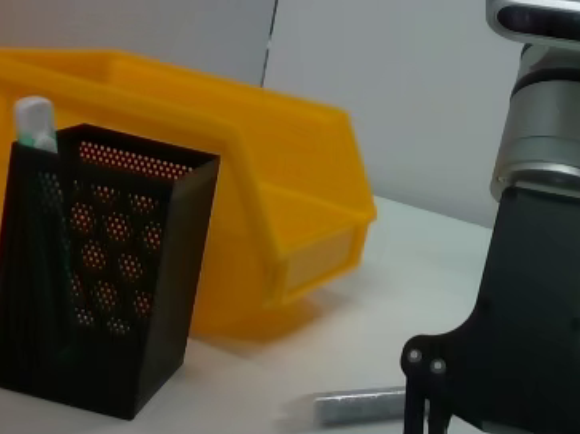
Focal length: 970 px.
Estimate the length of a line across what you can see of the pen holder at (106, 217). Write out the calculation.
Real size ≈ 13.2 cm
Edges: (70, 404), (120, 132)
Size in the image = sqrt((120 - 70)^2 + (404 - 132)^2) = 277 px
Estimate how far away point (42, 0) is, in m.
0.689
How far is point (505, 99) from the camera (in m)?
0.949
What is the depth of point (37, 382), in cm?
43.2
